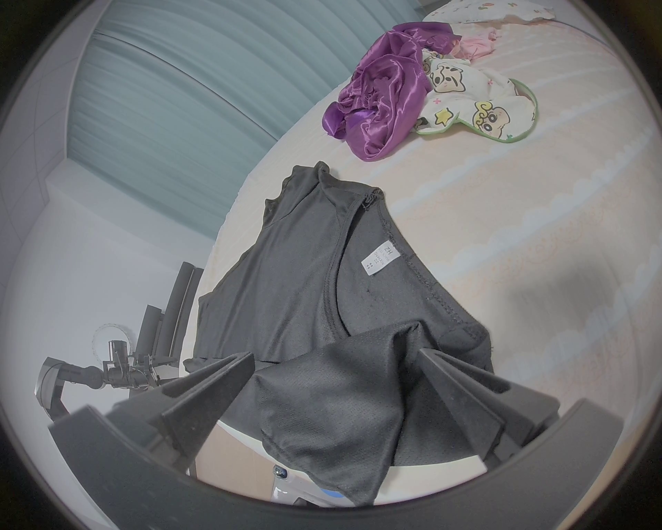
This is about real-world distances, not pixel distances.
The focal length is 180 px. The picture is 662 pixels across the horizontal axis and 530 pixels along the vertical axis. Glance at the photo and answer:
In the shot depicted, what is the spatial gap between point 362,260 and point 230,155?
1828 mm

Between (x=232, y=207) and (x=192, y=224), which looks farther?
(x=192, y=224)

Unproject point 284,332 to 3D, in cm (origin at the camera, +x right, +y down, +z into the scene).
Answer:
(-5.1, 7.5, 18.8)

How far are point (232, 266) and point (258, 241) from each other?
0.583 feet

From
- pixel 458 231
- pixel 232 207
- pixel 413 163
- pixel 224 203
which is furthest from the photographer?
pixel 224 203

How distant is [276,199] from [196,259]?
2314 millimetres

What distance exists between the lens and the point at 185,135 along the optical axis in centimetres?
110.4

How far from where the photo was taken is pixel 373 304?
13.8cm

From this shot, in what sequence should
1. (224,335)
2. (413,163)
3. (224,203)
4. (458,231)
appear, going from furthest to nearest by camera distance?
(224,203), (224,335), (413,163), (458,231)

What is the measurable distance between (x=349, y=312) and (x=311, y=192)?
0.666ft

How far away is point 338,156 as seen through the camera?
29.6cm

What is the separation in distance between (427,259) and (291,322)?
14.7 centimetres

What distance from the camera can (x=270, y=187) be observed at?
52.1 centimetres

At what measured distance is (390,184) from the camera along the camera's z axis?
7.12 inches

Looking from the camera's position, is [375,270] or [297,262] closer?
[375,270]

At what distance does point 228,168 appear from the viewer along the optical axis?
57.73 inches

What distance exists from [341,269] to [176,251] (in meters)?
2.590

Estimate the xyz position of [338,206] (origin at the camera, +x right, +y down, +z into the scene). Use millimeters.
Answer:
(9, -68, 199)

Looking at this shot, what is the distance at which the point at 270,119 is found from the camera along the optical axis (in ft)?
3.733

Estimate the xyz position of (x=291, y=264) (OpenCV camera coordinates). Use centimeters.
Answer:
(-5.1, -0.1, 23.5)

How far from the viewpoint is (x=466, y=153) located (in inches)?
5.04

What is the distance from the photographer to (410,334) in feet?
0.336

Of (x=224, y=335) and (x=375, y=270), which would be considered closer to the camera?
(x=375, y=270)
